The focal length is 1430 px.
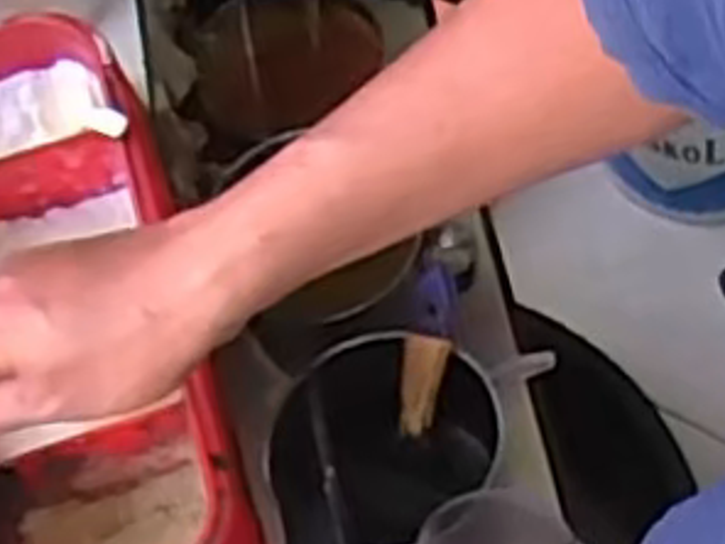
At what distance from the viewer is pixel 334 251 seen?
1.624ft

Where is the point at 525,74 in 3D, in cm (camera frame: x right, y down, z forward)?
(5.2, -6.4, 45.8)

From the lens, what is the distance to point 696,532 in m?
0.551

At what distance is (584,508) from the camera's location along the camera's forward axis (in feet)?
4.756

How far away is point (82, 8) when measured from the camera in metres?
0.816

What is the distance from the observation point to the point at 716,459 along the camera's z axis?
153.7 centimetres

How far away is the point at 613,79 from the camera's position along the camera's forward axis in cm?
45.4

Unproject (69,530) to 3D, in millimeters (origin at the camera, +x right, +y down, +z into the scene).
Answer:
(-128, 116, 677)

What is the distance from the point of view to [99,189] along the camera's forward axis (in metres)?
0.732

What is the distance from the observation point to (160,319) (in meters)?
0.490

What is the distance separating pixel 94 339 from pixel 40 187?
0.246m

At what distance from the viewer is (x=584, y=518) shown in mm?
1452

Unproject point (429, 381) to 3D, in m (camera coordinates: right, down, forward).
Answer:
(0.039, 0.061, 0.804)

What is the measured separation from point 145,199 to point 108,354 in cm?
23.0
